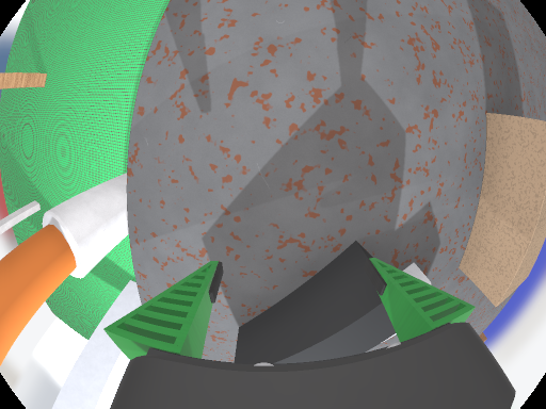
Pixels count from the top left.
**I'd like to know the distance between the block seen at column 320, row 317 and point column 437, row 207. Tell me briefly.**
Approximately 138 mm.

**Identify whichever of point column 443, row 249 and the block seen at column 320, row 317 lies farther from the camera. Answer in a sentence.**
Point column 443, row 249 is further.

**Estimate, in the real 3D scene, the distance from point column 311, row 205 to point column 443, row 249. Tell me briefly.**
Roughly 162 mm in a straight line.

